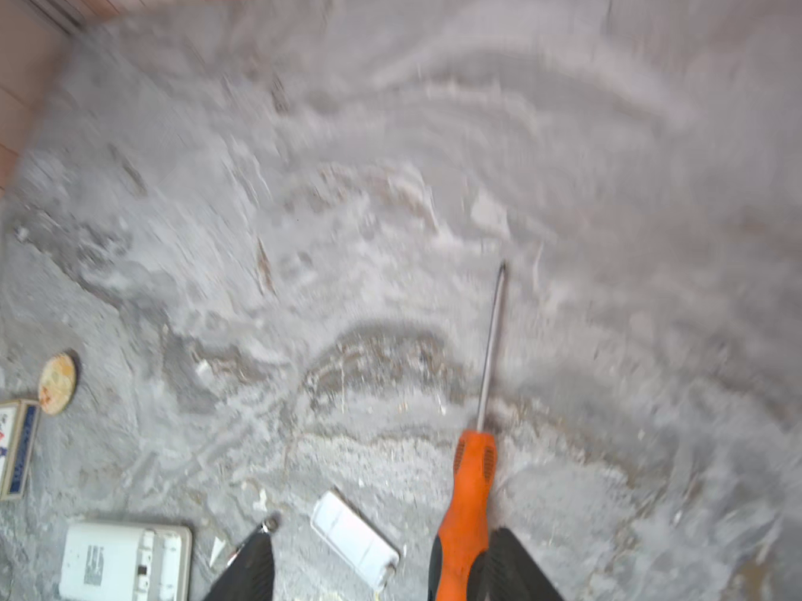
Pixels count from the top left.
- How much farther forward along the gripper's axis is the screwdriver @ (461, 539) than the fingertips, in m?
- That'd be 0.074 m.
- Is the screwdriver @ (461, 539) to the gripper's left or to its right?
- Right.
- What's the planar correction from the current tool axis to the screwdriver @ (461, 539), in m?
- You'd move 0.044 m right and 0.094 m down.
